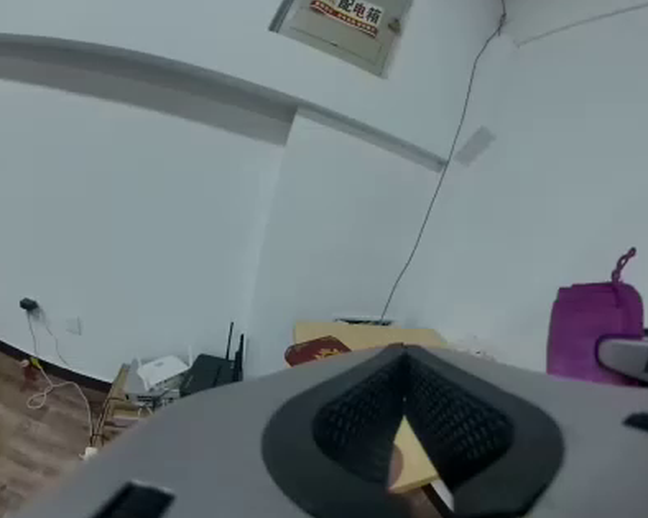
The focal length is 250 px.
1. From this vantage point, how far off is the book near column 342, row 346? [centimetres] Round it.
74 centimetres
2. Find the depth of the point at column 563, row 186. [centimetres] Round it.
51 centimetres
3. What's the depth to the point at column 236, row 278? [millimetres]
1047 millimetres
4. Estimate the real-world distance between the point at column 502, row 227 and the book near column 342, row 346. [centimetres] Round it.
69 centimetres
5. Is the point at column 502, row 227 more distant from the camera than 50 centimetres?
Yes
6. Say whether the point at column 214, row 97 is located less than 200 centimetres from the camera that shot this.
Yes
